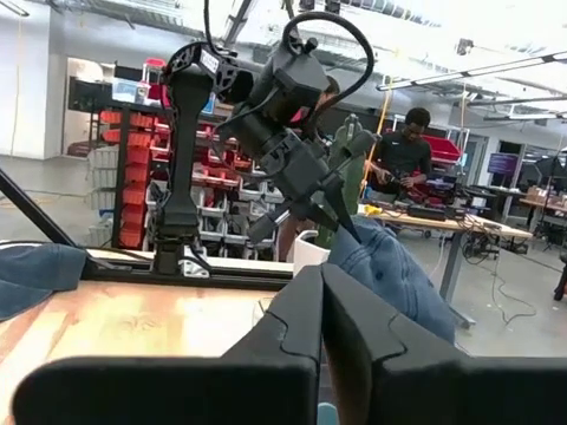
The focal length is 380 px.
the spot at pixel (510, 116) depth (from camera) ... 559.8 centimeters.
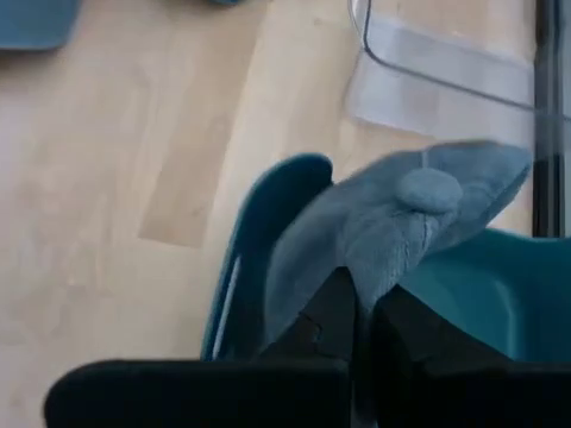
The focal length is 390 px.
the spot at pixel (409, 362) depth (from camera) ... 5.9 centimeters.
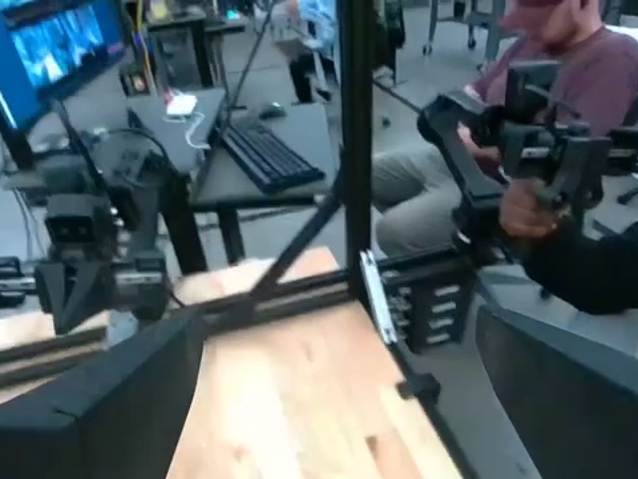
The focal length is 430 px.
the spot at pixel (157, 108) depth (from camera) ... 126.4 centimeters.
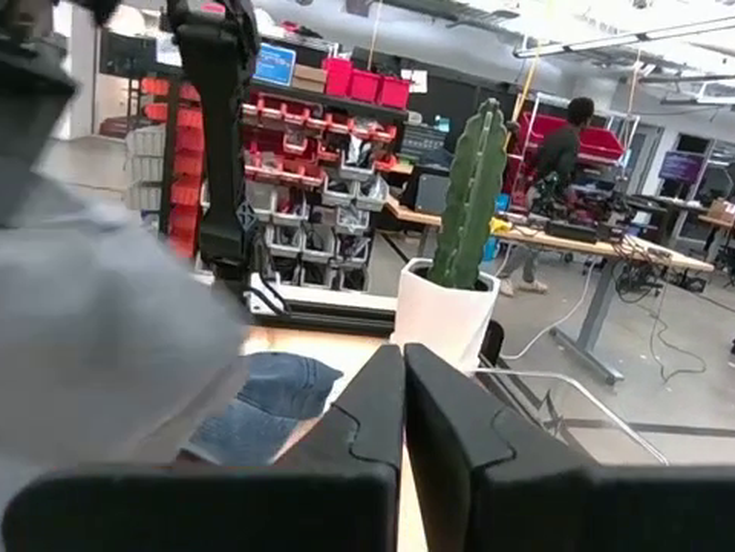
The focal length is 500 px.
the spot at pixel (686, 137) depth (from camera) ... 525.8 centimeters.
